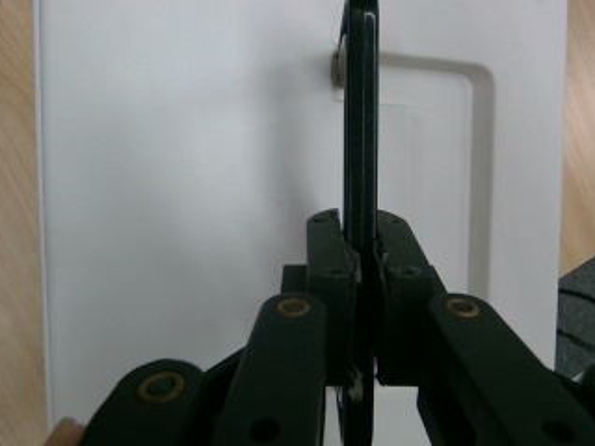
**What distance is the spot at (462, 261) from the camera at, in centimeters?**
Depth: 20.2 centimeters.

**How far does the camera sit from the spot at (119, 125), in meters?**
It's about 0.166 meters away.

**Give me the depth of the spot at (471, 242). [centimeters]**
Roughly 20.1 centimeters.

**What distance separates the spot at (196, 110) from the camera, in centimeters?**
Looks like 17.0 centimeters.

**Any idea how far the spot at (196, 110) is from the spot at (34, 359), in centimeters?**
About 16.8 centimeters, straight-line.

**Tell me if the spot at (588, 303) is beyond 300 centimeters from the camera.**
No

